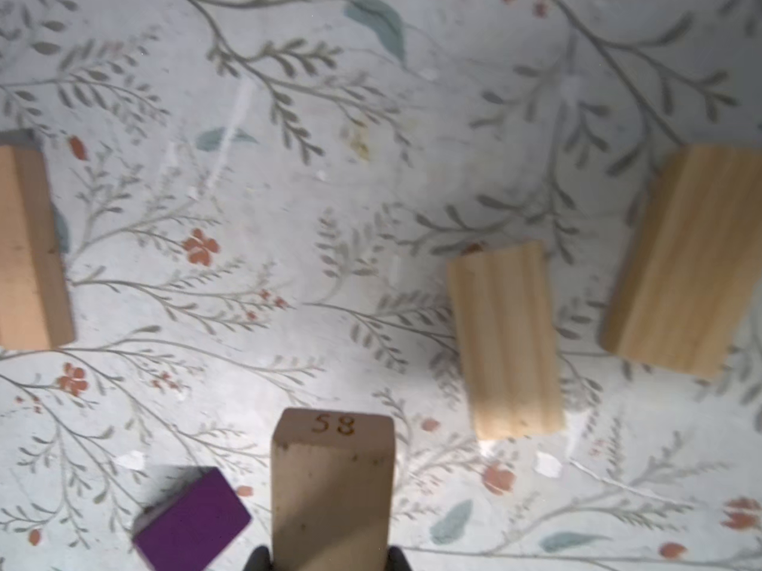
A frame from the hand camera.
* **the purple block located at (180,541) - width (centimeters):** 2.8
